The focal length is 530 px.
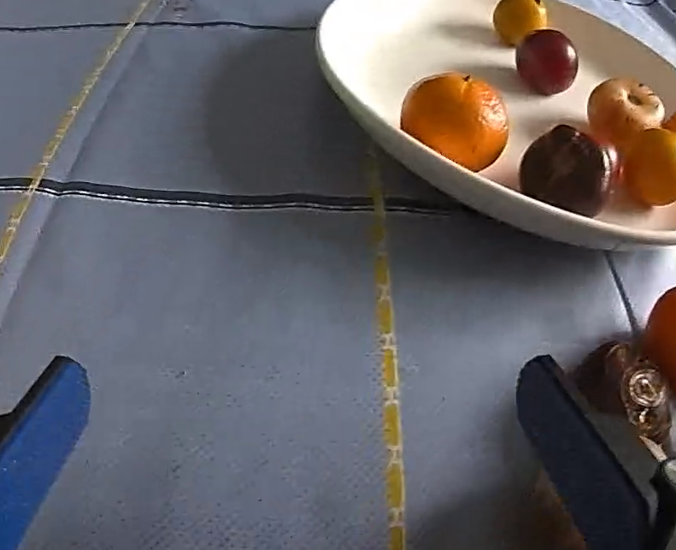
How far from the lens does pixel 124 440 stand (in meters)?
0.152

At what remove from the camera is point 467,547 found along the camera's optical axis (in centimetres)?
14.3

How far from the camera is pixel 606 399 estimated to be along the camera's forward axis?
0.506 feet

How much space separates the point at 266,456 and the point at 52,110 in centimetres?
21.5

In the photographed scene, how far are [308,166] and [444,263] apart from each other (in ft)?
0.251

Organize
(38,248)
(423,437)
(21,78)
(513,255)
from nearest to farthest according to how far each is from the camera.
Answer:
(423,437), (38,248), (513,255), (21,78)

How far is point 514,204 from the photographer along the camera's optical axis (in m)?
0.183

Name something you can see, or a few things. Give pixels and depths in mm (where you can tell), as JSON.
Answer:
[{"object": "white plate", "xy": [353, 64]}, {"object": "dark fruit", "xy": [564, 168], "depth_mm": 197}, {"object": "large orange", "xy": [453, 120], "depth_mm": 198}, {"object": "pale apple", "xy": [624, 107], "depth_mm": 237}, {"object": "small yellow-orange fruit", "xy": [520, 17], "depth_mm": 302}, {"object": "blue checked tablecloth", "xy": [182, 252], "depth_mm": 199}]

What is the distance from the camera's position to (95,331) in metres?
0.174

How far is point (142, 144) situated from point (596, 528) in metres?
0.236

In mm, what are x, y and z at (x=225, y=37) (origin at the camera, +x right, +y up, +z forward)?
(-71, 151, 307)

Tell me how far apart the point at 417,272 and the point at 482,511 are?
95 mm

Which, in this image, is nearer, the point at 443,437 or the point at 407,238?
the point at 443,437

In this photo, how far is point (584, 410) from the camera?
9.1cm

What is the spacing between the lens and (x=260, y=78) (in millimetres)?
278

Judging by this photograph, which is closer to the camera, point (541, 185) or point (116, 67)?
point (541, 185)

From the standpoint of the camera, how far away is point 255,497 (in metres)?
0.147

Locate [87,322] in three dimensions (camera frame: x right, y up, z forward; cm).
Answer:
(-9.0, -1.9, 17.5)
